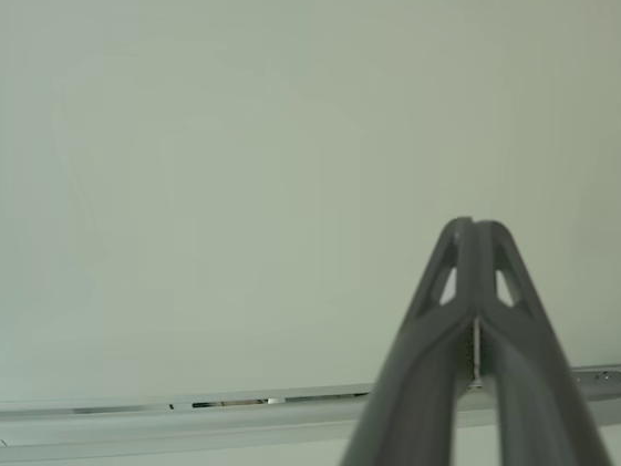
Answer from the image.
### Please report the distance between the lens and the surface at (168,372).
104.1 centimeters

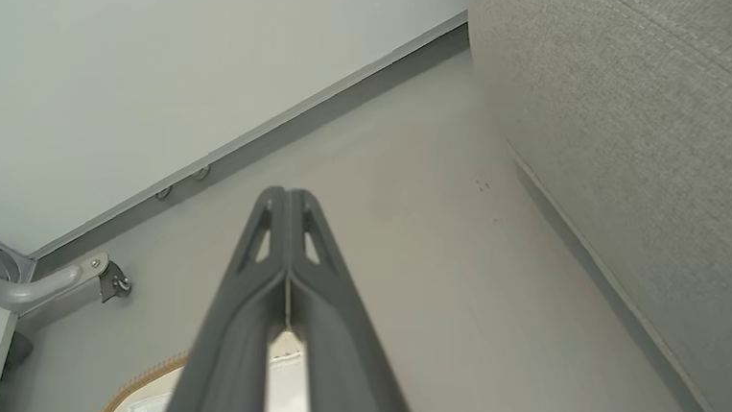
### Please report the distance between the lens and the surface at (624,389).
47.1 centimeters

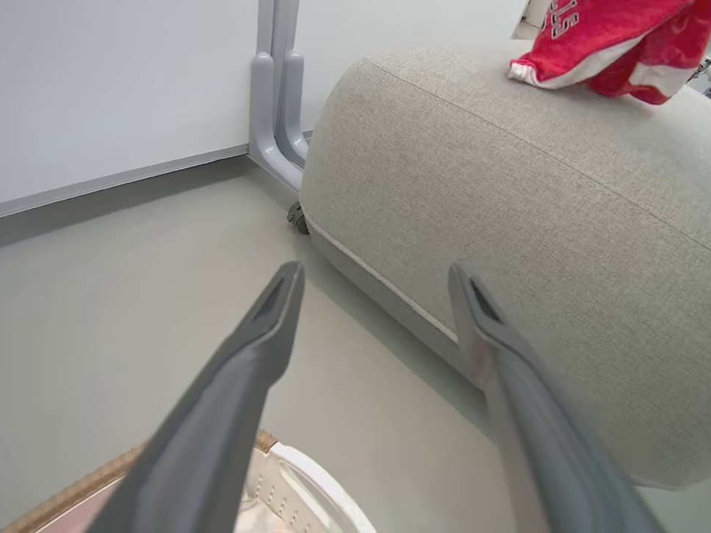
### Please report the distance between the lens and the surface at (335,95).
41.7 centimeters

